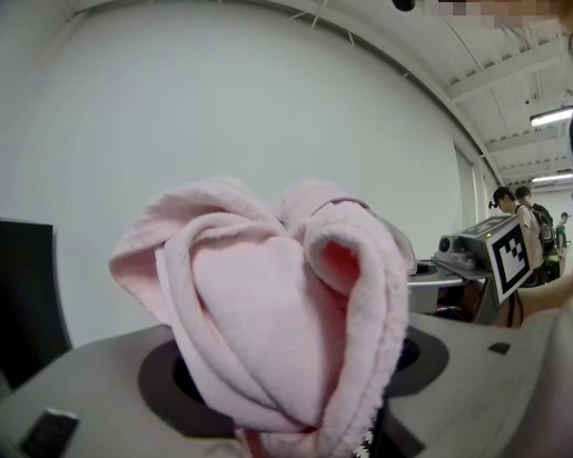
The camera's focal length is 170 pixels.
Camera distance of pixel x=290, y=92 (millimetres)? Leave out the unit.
717
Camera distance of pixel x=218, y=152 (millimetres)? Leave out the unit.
604
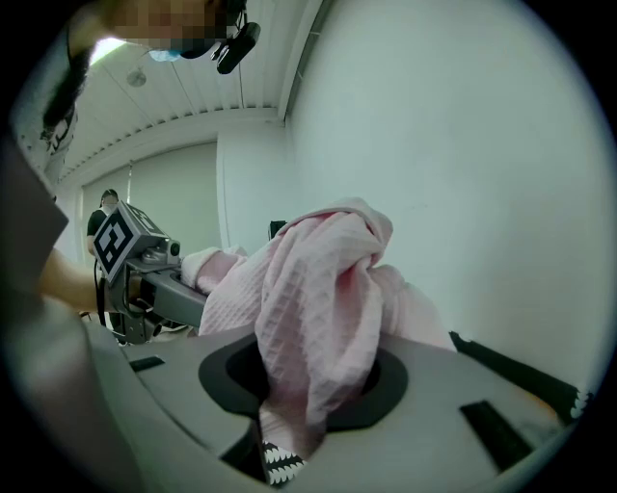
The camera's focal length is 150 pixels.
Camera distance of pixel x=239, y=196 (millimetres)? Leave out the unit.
1617
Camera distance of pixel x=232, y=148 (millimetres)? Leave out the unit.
1550
